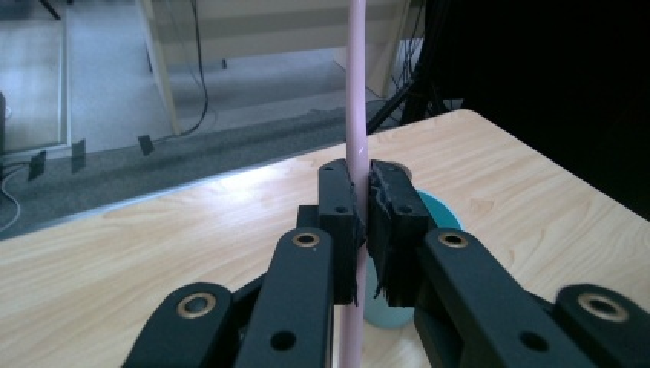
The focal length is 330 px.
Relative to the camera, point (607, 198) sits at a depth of 46.6 centimetres.
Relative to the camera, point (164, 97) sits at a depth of 144.1 centimetres.
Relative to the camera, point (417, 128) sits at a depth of 55.3 centimetres.
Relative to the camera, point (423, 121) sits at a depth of 56.9 centimetres.
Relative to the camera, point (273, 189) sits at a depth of 41.0 centimetres.
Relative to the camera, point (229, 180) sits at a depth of 41.4 centimetres.
